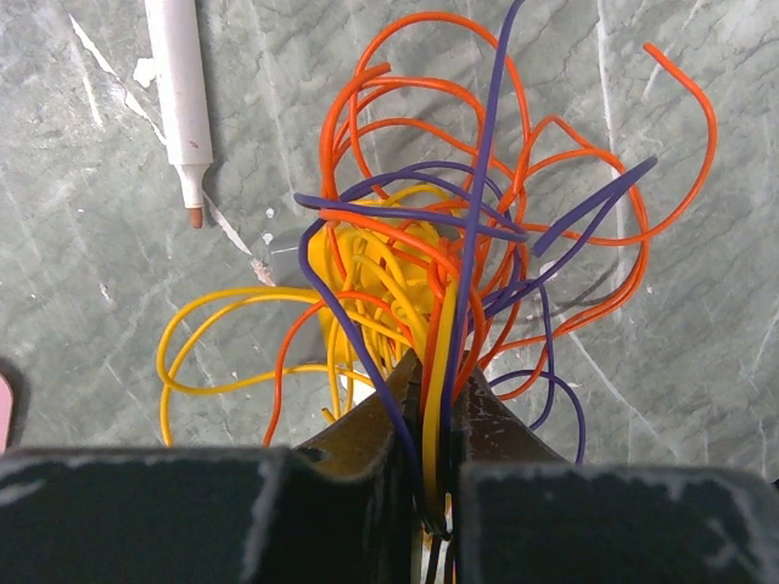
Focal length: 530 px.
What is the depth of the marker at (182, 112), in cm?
14.5
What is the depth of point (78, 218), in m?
0.169
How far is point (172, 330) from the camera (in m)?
0.180
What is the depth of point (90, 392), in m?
0.187
